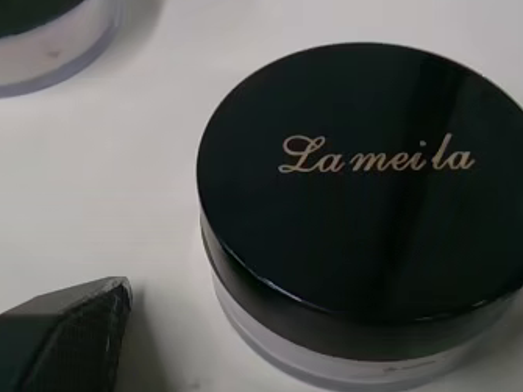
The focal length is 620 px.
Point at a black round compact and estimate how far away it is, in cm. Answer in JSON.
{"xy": [378, 185], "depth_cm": 8.8}
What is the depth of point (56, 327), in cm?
7.2
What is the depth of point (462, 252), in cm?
8.4
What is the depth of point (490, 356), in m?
0.108
